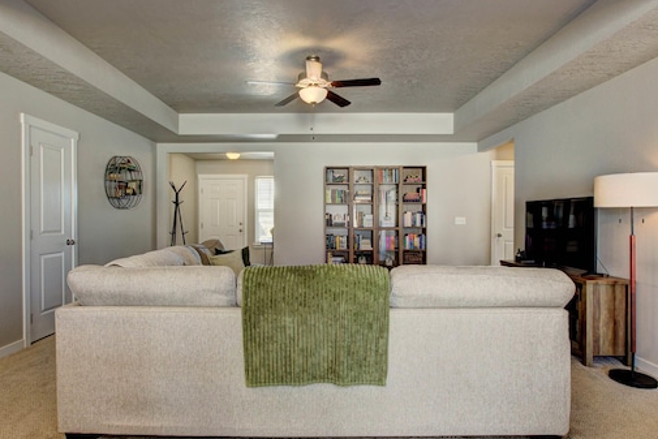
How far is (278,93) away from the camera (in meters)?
4.47

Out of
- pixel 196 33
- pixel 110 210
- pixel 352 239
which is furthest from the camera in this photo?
pixel 352 239

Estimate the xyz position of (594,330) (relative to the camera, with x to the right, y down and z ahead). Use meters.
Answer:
(1.97, 0.83, 3.03)

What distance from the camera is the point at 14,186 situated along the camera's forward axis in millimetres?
3146

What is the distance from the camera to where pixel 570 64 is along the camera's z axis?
117 inches

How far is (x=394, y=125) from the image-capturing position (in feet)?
17.9

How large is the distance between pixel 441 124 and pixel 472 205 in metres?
1.49

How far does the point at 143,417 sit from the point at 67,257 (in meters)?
2.68

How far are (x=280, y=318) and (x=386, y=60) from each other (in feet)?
8.90

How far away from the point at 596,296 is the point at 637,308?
34 cm

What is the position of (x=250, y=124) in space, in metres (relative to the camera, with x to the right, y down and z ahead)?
(-1.08, -1.30, 5.37)

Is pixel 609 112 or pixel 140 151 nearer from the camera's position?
pixel 609 112

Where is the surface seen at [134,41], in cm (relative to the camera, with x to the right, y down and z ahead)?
(-155, -142, 310)

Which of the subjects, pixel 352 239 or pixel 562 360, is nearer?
pixel 562 360

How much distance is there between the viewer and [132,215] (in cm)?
507

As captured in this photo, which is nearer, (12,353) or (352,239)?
(12,353)

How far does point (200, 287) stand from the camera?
1.82 metres

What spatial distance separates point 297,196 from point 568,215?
3617mm

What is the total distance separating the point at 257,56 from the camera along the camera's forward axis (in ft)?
11.3

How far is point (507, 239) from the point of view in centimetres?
624

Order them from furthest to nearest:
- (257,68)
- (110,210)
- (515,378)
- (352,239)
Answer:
(352,239), (110,210), (257,68), (515,378)

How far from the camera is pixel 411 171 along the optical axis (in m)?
6.23

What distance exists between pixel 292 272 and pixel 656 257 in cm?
269
